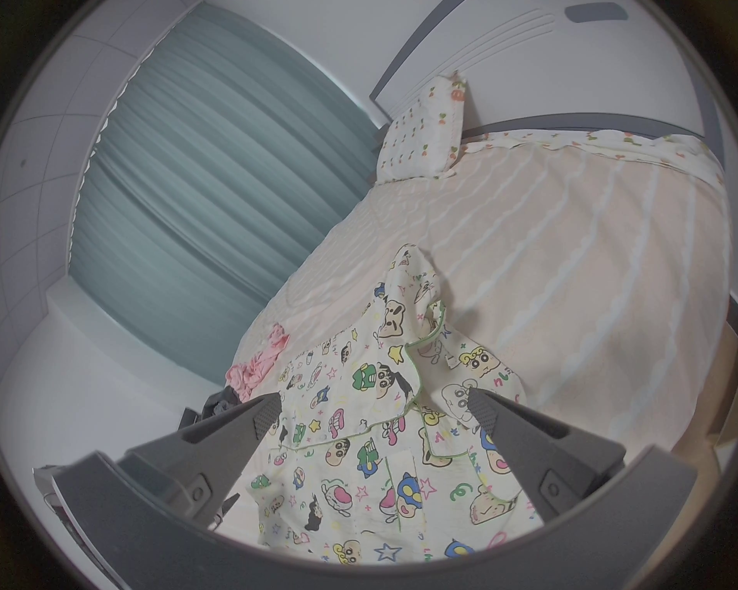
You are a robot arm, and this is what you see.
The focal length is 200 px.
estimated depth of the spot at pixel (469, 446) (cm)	14
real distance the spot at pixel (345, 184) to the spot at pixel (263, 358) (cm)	135
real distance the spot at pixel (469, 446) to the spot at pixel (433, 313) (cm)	16
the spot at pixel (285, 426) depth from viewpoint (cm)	36
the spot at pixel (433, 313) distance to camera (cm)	25
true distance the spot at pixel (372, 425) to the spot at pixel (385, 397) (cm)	5
